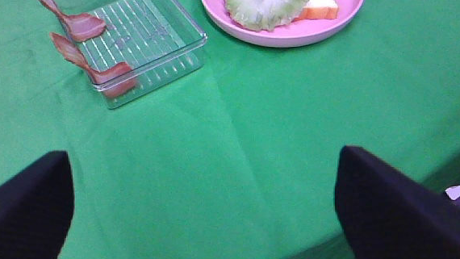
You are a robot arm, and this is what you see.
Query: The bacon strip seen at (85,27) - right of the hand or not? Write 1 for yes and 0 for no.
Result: 0
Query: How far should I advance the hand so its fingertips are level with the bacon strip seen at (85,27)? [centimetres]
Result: About 40.5 centimetres, forward only.
